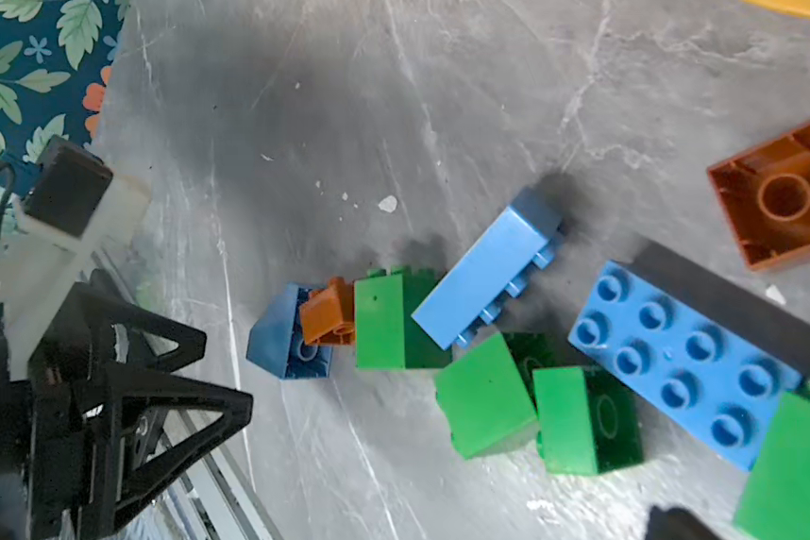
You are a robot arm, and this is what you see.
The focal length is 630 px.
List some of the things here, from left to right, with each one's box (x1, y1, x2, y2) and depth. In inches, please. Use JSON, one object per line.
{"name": "blue toy brick", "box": [245, 283, 330, 380], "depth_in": 13.4}
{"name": "brown toy brick", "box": [299, 277, 356, 346], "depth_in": 12.2}
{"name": "green toy brick", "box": [354, 267, 451, 370], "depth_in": 11.0}
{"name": "blue toy brick", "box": [413, 189, 560, 348], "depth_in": 9.6}
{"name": "green toy brick", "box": [436, 333, 554, 459], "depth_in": 9.3}
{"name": "green toy brick", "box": [532, 367, 643, 476], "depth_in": 8.1}
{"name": "blue toy brick", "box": [569, 262, 804, 470], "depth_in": 7.4}

